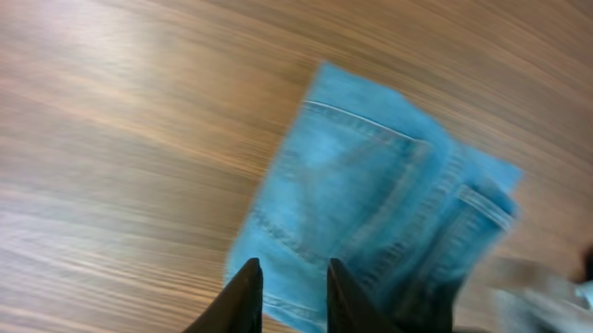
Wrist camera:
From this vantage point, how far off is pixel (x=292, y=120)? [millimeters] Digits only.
293
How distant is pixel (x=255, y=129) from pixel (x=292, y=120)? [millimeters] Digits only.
37
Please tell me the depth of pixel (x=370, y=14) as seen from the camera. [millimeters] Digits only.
282
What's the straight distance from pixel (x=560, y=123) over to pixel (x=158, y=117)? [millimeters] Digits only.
440
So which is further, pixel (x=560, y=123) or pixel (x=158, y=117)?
pixel (x=560, y=123)
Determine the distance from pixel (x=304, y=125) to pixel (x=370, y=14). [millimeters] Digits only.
121
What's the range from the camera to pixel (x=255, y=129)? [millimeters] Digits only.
288
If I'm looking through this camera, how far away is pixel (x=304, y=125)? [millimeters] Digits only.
296
